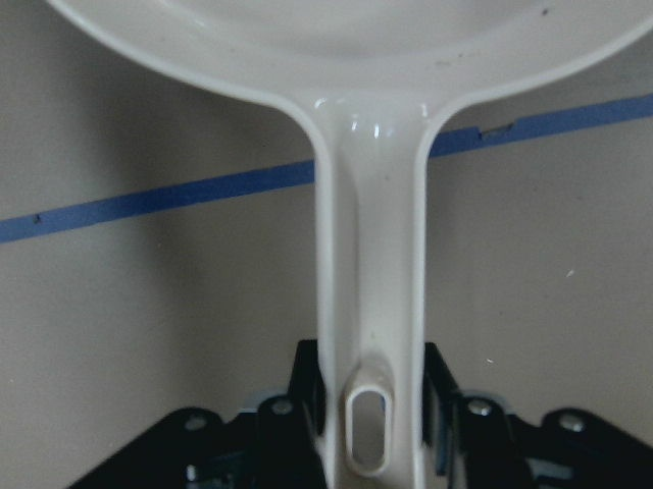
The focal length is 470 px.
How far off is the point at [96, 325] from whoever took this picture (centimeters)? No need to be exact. Roughly 22 centimeters
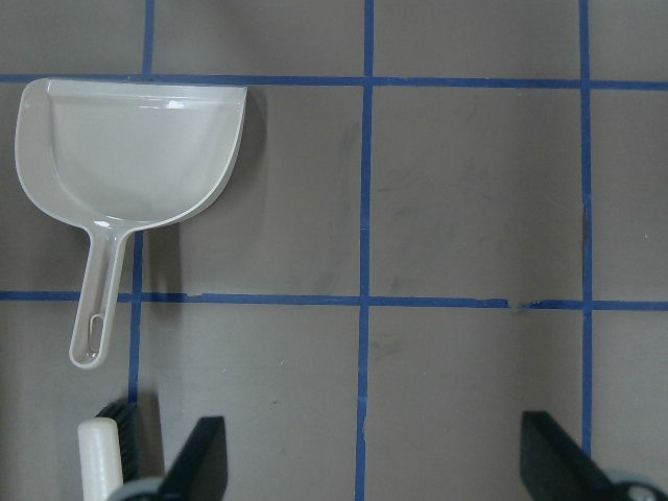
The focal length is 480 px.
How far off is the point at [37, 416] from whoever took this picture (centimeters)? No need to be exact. Roughly 52 centimeters
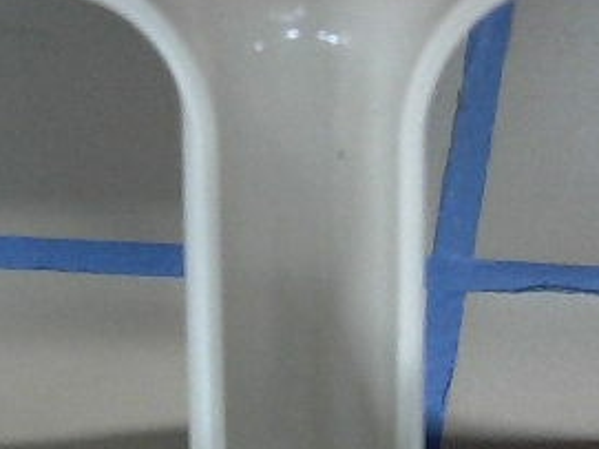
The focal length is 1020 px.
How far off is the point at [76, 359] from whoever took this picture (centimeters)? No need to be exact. Roughly 27 centimeters
